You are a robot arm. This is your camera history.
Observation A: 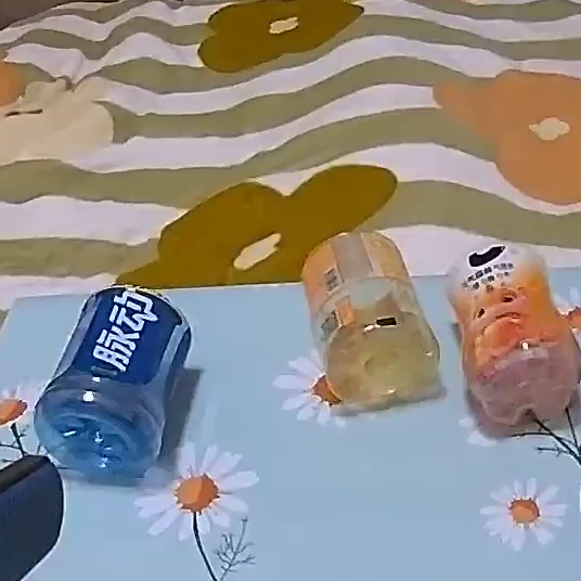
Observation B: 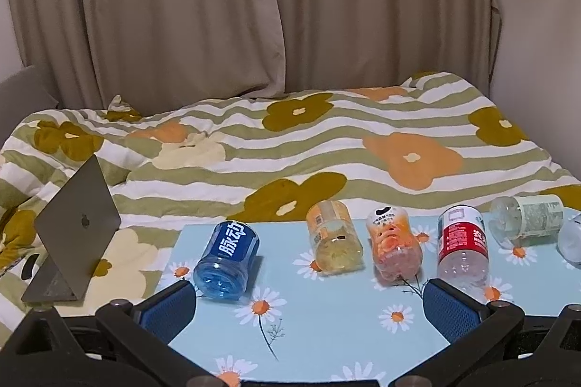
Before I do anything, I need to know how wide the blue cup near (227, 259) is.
Around 6.1 cm, I'd say.
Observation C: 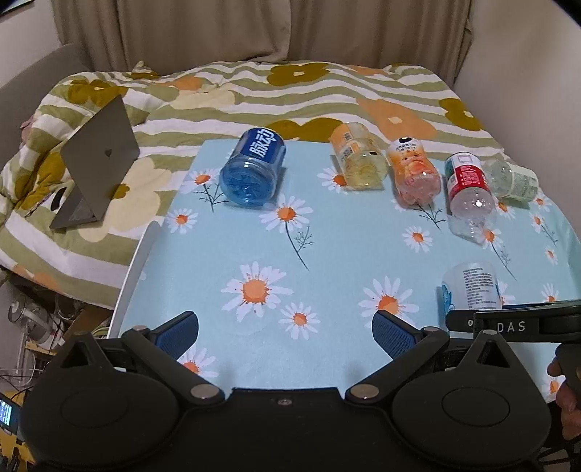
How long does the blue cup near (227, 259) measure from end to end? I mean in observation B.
It's about 10.3 cm long.
